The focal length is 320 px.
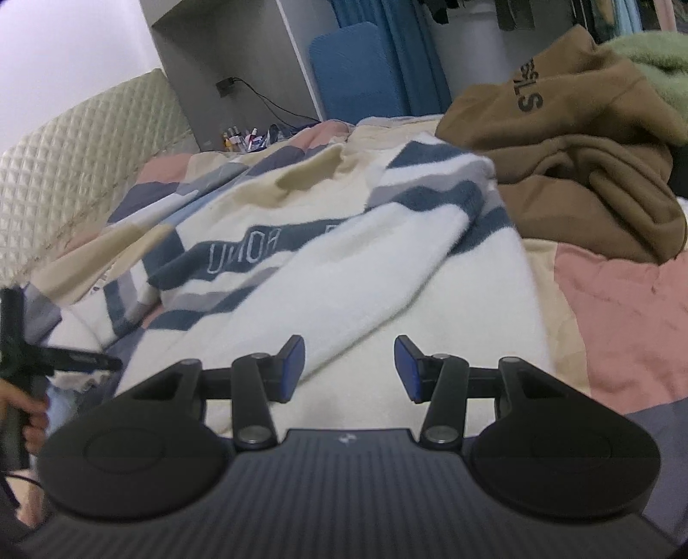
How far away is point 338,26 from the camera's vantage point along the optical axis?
1.696 metres

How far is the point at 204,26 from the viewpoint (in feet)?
3.984

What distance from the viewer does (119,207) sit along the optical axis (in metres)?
0.715

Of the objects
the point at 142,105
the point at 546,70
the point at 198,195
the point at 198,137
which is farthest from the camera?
the point at 198,137

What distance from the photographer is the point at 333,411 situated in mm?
210

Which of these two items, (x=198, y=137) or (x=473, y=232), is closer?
(x=473, y=232)

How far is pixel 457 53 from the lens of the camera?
1.749 m

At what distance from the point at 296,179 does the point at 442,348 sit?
413mm

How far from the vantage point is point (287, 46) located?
1251mm

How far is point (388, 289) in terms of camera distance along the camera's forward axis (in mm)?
265

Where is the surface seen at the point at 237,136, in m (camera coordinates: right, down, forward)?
(-0.569, -0.671, 1.472)

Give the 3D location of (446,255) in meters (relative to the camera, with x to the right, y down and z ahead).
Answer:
(0.091, -0.010, 0.280)

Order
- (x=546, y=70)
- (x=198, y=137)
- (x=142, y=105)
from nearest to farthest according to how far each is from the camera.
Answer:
(x=546, y=70), (x=142, y=105), (x=198, y=137)

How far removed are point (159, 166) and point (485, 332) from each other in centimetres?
97.4

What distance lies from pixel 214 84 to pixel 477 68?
1.716 metres

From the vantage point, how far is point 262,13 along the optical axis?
114.3 cm

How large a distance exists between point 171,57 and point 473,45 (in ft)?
6.129

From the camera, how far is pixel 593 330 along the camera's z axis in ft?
0.662

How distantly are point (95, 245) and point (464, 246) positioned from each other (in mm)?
662

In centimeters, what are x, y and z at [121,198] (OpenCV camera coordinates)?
(-80.6, -24.3, 89.9)

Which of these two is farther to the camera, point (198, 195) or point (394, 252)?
point (198, 195)

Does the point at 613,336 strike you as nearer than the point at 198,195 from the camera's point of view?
Yes

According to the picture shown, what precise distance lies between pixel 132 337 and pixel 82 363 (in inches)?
6.19
